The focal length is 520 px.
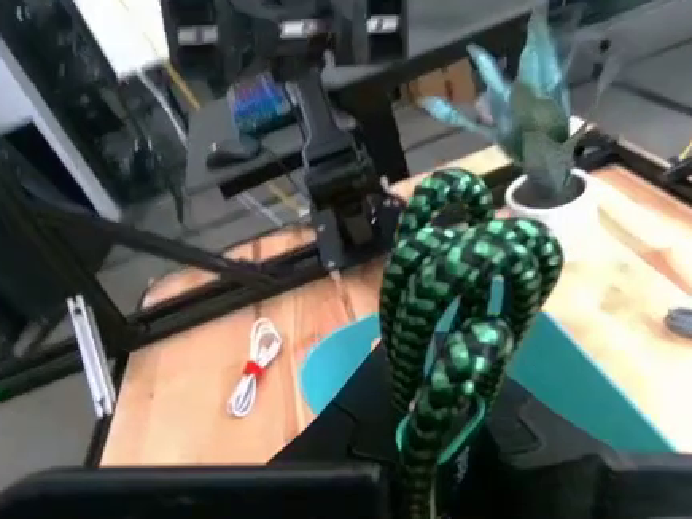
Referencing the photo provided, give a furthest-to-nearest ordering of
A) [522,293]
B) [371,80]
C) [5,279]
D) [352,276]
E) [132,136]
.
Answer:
[132,136] > [5,279] > [371,80] > [352,276] > [522,293]

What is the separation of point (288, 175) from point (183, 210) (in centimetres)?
251.0

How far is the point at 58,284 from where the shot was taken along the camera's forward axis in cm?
65.9

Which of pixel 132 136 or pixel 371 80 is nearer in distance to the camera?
pixel 371 80

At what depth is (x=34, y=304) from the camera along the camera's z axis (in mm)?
2798

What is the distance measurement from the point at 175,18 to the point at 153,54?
107.08 inches

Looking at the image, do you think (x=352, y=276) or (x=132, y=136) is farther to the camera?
(x=132, y=136)

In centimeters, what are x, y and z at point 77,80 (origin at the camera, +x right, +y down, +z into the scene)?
(-167.6, -111.6, 327.7)

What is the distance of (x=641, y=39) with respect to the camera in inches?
129.49

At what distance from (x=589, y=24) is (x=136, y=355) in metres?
3.805

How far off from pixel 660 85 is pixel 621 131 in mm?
533

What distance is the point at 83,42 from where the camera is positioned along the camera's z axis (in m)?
3.205

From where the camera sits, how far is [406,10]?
1.402 ft

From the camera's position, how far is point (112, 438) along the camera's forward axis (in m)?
0.593

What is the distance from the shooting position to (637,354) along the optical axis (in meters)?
0.446

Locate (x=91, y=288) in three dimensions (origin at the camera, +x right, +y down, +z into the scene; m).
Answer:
(-0.327, 0.038, 0.673)

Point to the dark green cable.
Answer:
(462, 325)

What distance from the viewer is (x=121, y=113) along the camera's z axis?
3.394 meters
